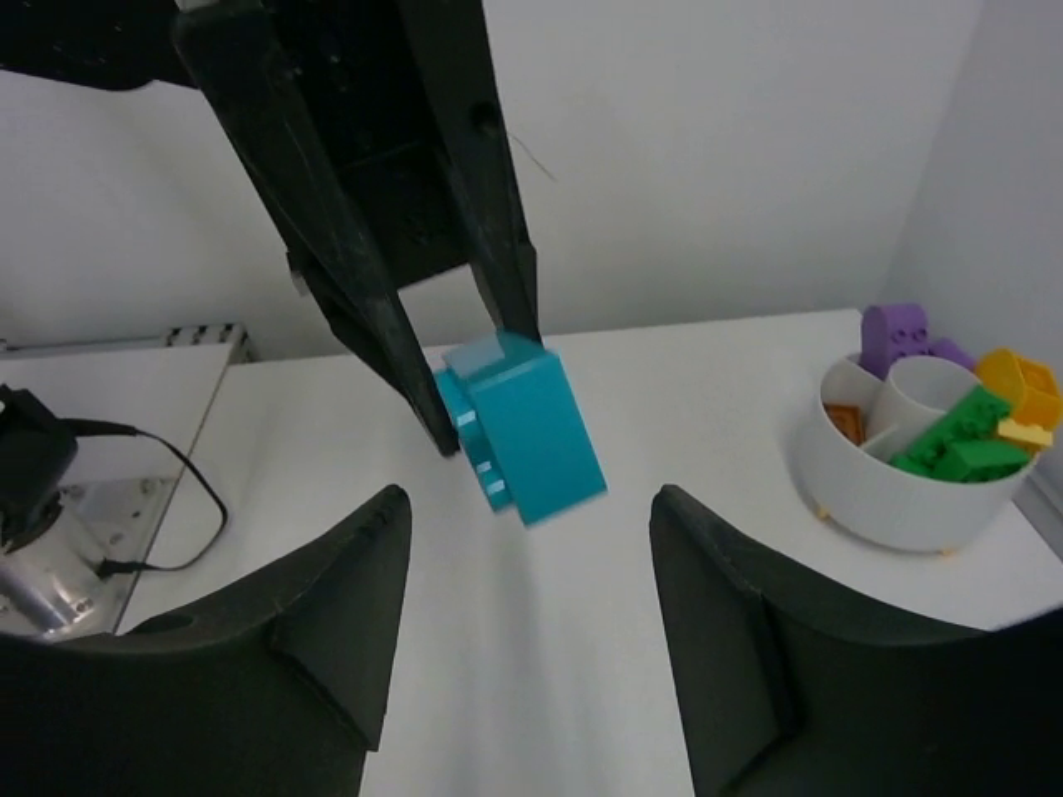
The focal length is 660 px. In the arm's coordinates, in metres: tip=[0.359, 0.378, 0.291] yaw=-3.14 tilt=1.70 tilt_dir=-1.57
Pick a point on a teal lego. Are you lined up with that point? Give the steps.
Teal lego: at (504, 386)
Spot straight below the gripper: (530, 505)
Error right in the picture ≈ -0.004 m
Error up in the picture ≈ 0.000 m
Picture right, in the arm's axes = (cos(yaw), sin(yaw)) = (cos(-3.14), sin(-3.14)) = (-1.000, -0.002)
Picture up, in the arm's axes = (-sin(yaw), cos(yaw)) = (0.002, -1.000)
Move = error right · picture right + error up · picture up = -0.004 · (-1.000, -0.002) + 0.000 · (0.002, -1.000) = (0.004, 0.000) m
Target = tip + move = (0.359, 0.378) + (0.004, 0.000) = (0.363, 0.378) m
Distance to move = √(0.004² + 0.000²) = 0.004 m
Lined up (within 0.02 m)? 0.004 < 0.02, so yes
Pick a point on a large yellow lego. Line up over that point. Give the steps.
Large yellow lego: at (1020, 381)
Spot straight below the gripper: (530, 505)
Error right in the picture ≈ 0.320 m
Error up in the picture ≈ 0.238 m
Picture right, in the arm's axes = (cos(yaw), sin(yaw)) = (cos(-3.14), sin(-3.14)) = (-1.000, -0.002)
Picture up, in the arm's axes = (-sin(yaw), cos(yaw)) = (0.002, -1.000)
Move = error right · picture right + error up · picture up = 0.320 · (-1.000, -0.002) + 0.238 · (0.002, -1.000) = (-0.320, -0.239) m
Target = tip + move = (0.359, 0.378) + (-0.320, -0.239) = (0.039, 0.139) m
Distance to move = √((-0.320)² + (-0.239)²) = 0.399 m
Lined up before the move (within 0.02 m)? 0.399 ≥ 0.02, so no
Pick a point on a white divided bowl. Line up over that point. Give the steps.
White divided bowl: at (891, 507)
Spot straight below the gripper: (530, 505)
Error right in the picture ≈ 0.239 m
Error up in the picture ≈ 0.194 m
Picture right, in the arm's axes = (cos(yaw), sin(yaw)) = (cos(-3.14), sin(-3.14)) = (-1.000, -0.002)
Picture up, in the arm's axes = (-sin(yaw), cos(yaw)) = (0.002, -1.000)
Move = error right · picture right + error up · picture up = 0.239 · (-1.000, -0.002) + 0.194 · (0.002, -1.000) = (-0.239, -0.194) m
Target = tip + move = (0.359, 0.378) + (-0.239, -0.194) = (0.120, 0.184) m
Distance to move = √((-0.239)² + (-0.194)²) = 0.308 m
Lined up before the move (within 0.02 m)? 0.308 ≥ 0.02, so no
